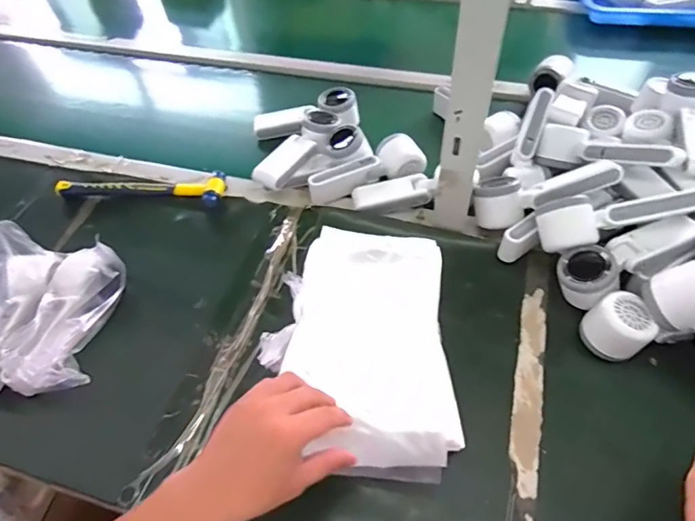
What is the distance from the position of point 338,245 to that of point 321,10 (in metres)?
1.512

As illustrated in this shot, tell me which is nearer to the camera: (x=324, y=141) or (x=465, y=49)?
(x=465, y=49)

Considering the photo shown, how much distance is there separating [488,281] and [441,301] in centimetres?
10.4

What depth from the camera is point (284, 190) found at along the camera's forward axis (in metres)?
0.693

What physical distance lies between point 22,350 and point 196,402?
0.608 feet

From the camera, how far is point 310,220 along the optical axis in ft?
2.122

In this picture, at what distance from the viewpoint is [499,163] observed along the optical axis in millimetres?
672

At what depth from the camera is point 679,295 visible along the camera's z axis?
1.541 ft

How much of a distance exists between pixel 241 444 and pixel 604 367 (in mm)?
385

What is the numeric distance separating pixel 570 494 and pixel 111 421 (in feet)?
1.654

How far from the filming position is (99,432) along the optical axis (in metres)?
0.574

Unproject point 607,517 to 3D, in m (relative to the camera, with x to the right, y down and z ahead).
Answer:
(0.229, 0.227, 0.429)

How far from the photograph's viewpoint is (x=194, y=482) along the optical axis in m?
0.342

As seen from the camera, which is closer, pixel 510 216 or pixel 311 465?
pixel 311 465

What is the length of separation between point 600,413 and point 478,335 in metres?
0.137

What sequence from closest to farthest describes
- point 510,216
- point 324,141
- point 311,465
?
point 311,465, point 510,216, point 324,141

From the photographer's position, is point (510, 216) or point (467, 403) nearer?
point (467, 403)

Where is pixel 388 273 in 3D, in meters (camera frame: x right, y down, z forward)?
(0.045, 0.015, 0.534)

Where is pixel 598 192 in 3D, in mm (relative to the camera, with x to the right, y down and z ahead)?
(301, -82, 583)

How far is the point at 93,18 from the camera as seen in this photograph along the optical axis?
1.714 m

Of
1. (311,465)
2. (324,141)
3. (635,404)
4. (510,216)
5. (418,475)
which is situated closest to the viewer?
(311,465)

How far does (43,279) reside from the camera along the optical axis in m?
0.551

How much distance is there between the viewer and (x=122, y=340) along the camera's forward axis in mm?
615
